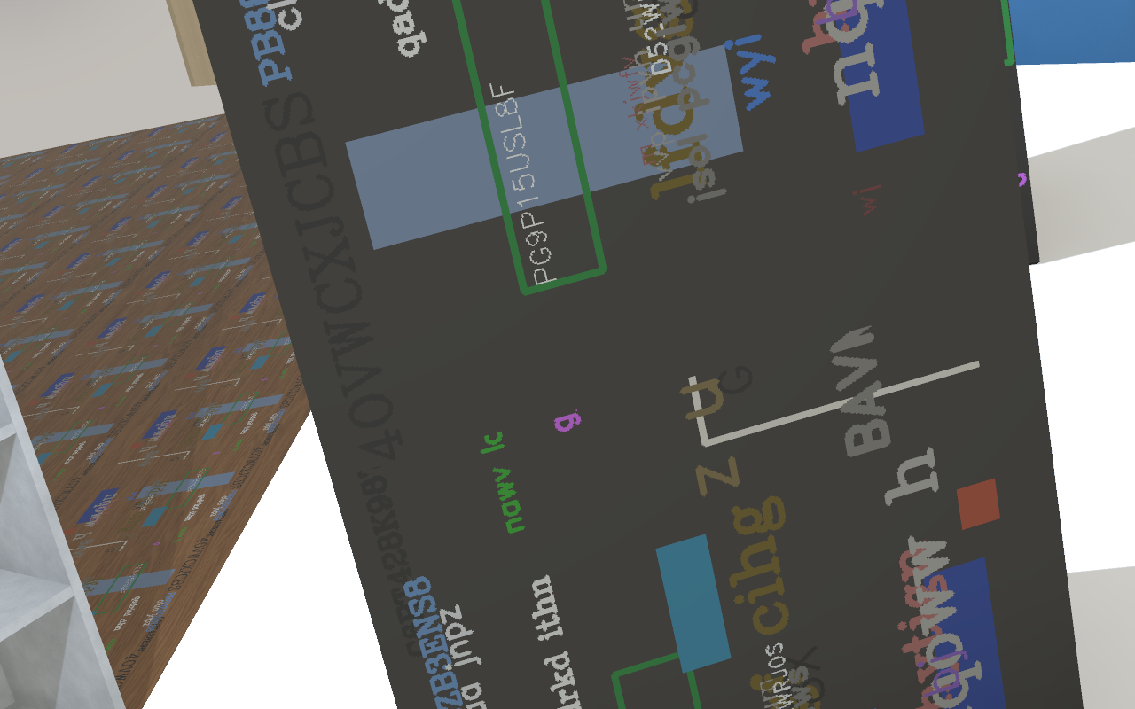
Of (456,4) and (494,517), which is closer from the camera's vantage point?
(456,4)

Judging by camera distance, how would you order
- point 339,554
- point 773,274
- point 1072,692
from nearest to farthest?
1. point 773,274
2. point 1072,692
3. point 339,554

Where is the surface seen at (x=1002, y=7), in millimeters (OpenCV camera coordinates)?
(112, -89, 431)

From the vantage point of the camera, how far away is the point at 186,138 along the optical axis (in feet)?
16.068

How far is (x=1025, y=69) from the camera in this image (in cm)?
65.8

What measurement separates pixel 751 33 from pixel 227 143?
4.629 metres

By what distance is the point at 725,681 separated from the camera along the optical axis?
234mm

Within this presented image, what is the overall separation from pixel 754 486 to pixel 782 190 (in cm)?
4.1

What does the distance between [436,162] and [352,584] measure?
17.9 centimetres

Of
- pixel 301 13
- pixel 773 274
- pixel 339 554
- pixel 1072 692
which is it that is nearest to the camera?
pixel 301 13

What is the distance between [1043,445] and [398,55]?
10.5 cm

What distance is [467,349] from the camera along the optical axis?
211mm

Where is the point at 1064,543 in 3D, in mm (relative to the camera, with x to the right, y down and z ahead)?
(94, 36, 316)

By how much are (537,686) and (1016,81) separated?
26.9 centimetres

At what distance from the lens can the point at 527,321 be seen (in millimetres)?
212

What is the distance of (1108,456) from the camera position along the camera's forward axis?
0.344 metres

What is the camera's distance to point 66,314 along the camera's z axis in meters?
3.357

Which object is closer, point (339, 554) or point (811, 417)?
point (811, 417)

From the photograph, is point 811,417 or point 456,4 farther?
point 811,417

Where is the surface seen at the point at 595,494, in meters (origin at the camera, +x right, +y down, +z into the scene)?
(0.004, 0.018, 0.221)

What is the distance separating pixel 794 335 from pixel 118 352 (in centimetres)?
293.9

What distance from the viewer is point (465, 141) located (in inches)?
8.00

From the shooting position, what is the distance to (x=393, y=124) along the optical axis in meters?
0.201
